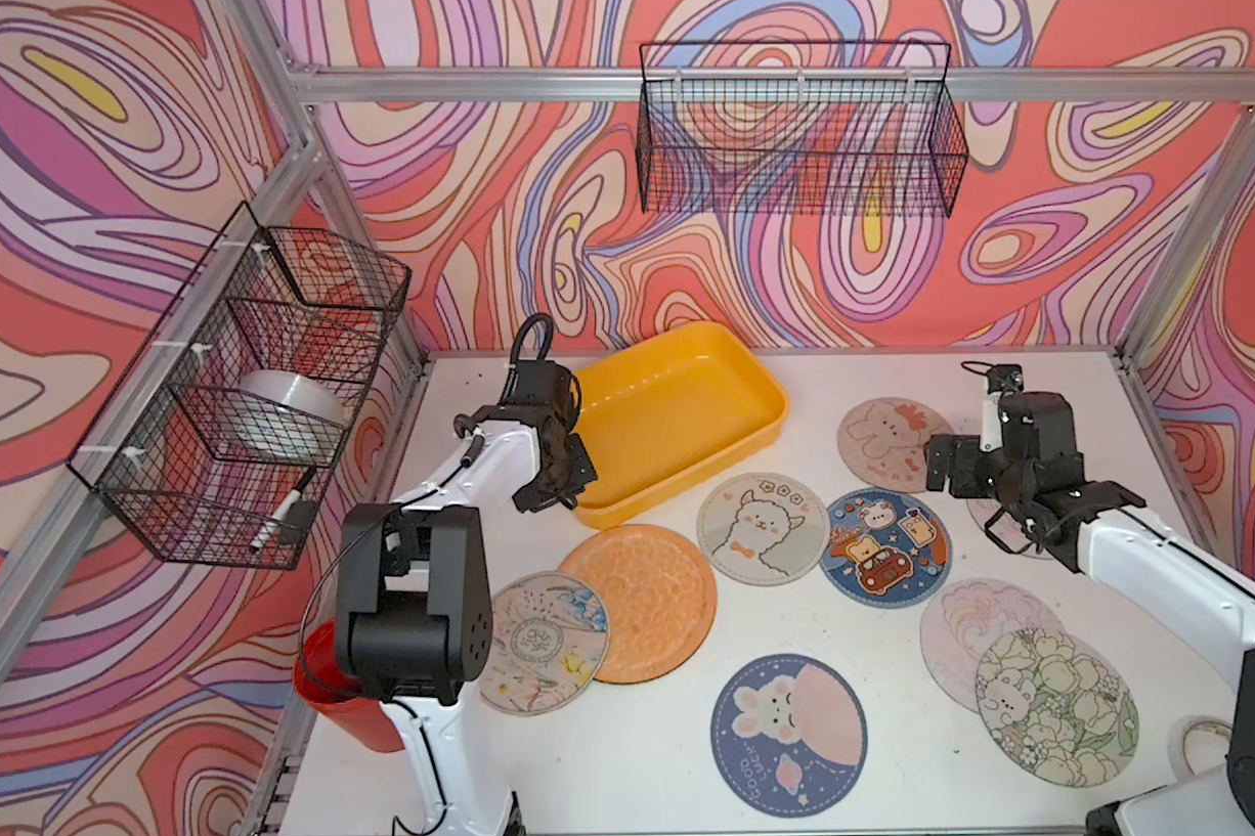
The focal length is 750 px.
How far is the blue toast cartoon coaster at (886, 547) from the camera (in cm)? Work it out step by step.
Edges: (820, 547), (953, 547)
Physical size ≈ 17.9 cm
Apparent size = 953 − 820 = 133 px
Distance from the camera = focal length × physical size / apparent size = 750 × 17.9 / 133 = 100.9 cm
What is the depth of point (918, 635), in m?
0.925
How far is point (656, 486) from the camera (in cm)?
98.3
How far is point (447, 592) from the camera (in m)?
0.520
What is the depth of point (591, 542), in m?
1.008
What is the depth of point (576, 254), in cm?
112.8
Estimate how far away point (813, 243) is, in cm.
112.0
